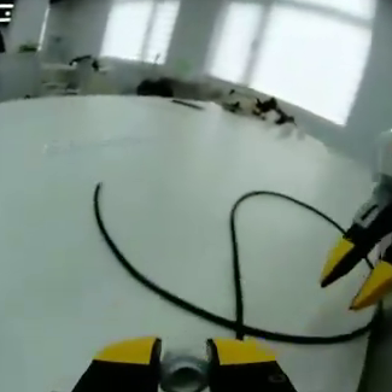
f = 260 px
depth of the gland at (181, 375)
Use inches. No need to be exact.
roughly 3 in
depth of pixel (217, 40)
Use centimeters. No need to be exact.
roughly 239 cm
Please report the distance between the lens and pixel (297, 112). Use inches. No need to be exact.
roughly 85 in
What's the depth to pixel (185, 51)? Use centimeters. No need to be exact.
roughly 263 cm
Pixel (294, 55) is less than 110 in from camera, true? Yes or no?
yes
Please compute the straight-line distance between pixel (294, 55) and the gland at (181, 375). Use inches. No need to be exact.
roughly 101 in
